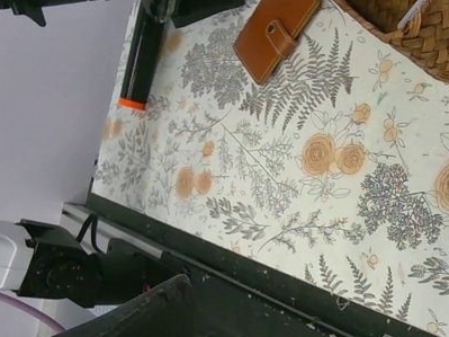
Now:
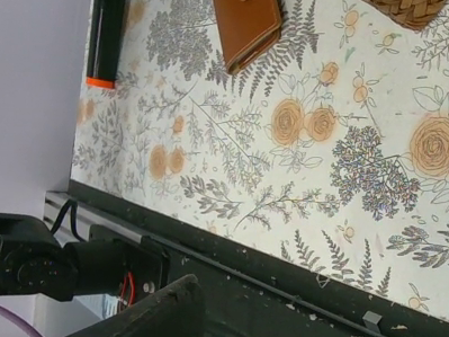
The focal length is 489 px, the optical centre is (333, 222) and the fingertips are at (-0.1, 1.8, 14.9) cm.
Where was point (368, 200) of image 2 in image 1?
[393, 230]
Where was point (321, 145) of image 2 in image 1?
[350, 178]
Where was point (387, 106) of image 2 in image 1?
[416, 147]
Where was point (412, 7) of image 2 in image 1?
[445, 62]
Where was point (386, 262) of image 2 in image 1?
[407, 288]
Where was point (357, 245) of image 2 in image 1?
[380, 271]
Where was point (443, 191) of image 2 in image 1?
out of view
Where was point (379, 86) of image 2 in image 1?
[409, 129]
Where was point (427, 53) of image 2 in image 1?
out of view
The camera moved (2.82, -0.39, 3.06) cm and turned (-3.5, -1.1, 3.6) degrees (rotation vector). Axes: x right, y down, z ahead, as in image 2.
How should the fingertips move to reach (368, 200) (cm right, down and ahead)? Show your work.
Match in image 1: (393, 230)
Lens distortion: small
Without the rotation = (393, 230) rotated by (3.5, 1.1, -3.6) degrees = (402, 196)
Parallax in x = 402 - 368 = 34 px
Pixels from centre = 402 - 333 = 69 px
Depth = (focal length · move right - pixels from centre · move ahead) / parallax = (489 · 2.82 - 69 · 3.06) / 34 = (1378.98 - 211.14) / 34 = 1167.84 / 34 = 34.3 cm
Right of the camera = (x - centre x) · depth / focal length = (368 - 333) · 34.3 / 489 = 2.5 cm
Down from the camera = (y - centre y) · depth / focal length = (200 - 222) · 34.3 / 489 = -1.5 cm
From the fingertips = (right, down, depth) - fingertips = (2.5, -1.5, 34.3) - (-0.1, 1.8, 14.9) = (2.6, -3.3, 19.4) cm
Between the fingers? no
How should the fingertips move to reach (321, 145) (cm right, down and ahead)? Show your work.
Match in image 1: (350, 178)
Lens distortion: small
Without the rotation = (350, 178) rotated by (3.5, 1.1, -3.6) degrees = (356, 146)
Parallax in x = 356 - 321 = 35 px
Pixels from centre = 356 - 333 = 23 px
Depth = (focal length · move right - pixels from centre · move ahead) / parallax = (489 · 2.82 - 23 · 3.06) / 35 = (1378.98 - 70.38) / 35 = 1308.6 / 35 = 37.4 cm
Right of the camera = (x - centre x) · depth / focal length = (321 - 333) · 37.4 / 489 = -0.9 cm
Down from the camera = (y - centre y) · depth / focal length = (145 - 222) · 37.4 / 489 = -5.9 cm
From the fingertips = (right, down, depth) - fingertips = (-0.9, -5.9, 37.4) - (-0.1, 1.8, 14.9) = (-0.8, -7.7, 22.5) cm
Between the fingers? no
